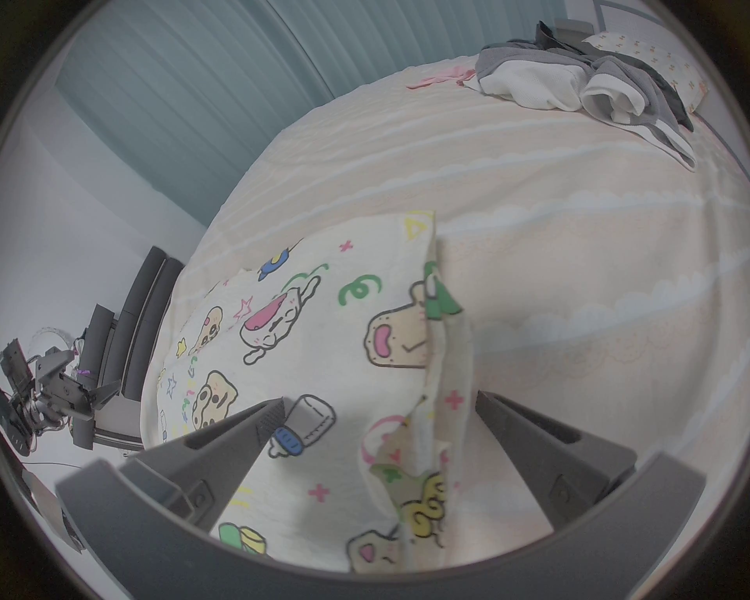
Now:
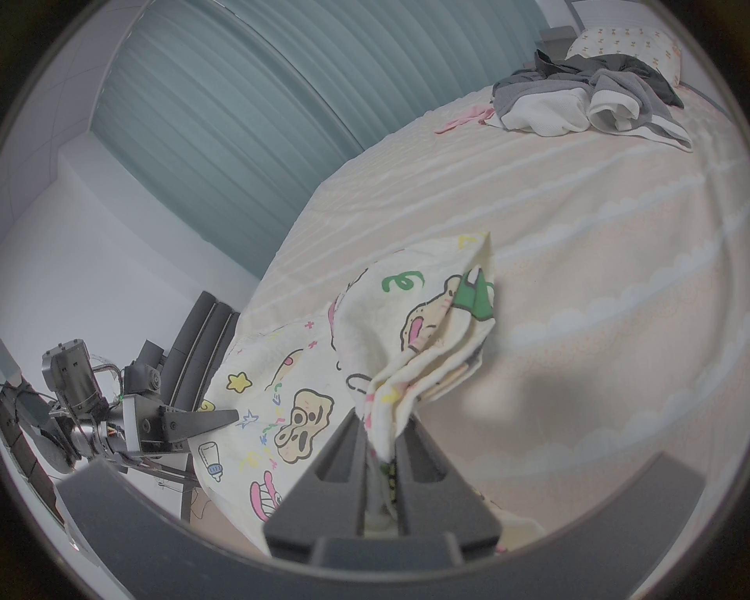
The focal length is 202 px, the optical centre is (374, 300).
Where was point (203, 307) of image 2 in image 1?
[153, 264]
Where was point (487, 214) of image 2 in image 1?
[429, 180]
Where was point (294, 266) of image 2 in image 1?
[230, 224]
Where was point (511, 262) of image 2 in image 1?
[439, 244]
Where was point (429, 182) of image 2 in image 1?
[380, 137]
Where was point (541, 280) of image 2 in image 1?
[470, 273]
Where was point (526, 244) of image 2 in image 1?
[464, 224]
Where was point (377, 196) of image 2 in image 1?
[325, 149]
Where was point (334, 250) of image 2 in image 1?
[268, 208]
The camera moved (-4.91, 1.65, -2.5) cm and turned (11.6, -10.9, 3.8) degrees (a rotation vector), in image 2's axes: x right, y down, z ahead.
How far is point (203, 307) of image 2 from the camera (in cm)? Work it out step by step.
In image 1: (153, 264)
Lens distortion: too large to triangulate
Depth ≈ 147.7 cm
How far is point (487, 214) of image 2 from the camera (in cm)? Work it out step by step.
In image 1: (429, 180)
Lens distortion: too large to triangulate
Depth ≈ 19.3 cm
